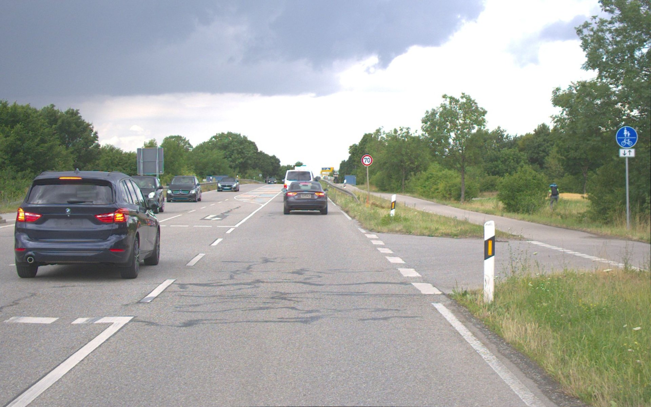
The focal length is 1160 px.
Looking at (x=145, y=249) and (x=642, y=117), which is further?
(x=642, y=117)

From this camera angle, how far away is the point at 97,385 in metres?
8.68

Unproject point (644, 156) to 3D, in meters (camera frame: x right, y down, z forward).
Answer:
(8.83, -1.18, 31.96)

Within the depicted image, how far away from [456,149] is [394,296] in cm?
5276

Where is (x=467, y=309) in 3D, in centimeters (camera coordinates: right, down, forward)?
(173, 131, 1393)

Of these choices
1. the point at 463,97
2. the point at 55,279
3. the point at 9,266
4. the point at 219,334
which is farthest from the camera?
the point at 463,97

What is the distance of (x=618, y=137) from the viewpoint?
34056 millimetres

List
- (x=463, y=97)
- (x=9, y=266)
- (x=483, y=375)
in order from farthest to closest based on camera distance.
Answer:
(x=463, y=97), (x=9, y=266), (x=483, y=375)

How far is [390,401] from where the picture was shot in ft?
26.6

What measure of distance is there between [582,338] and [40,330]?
5.33m

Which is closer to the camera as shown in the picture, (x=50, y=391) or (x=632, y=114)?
(x=50, y=391)

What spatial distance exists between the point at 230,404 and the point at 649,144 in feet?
97.3

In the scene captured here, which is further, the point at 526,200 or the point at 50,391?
the point at 526,200

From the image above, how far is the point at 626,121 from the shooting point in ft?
111

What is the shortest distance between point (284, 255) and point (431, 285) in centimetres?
642

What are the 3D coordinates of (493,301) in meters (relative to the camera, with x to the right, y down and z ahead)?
(2.07, 1.24, 14.17)

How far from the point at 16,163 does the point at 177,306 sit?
60.7 metres

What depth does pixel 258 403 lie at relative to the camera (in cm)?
795

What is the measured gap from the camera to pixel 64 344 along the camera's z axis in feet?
35.3

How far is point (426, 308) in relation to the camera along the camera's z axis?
551 inches

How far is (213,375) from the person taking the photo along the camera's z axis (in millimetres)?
9127

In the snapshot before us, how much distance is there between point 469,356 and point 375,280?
7.38 metres

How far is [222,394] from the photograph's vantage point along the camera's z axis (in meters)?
8.37
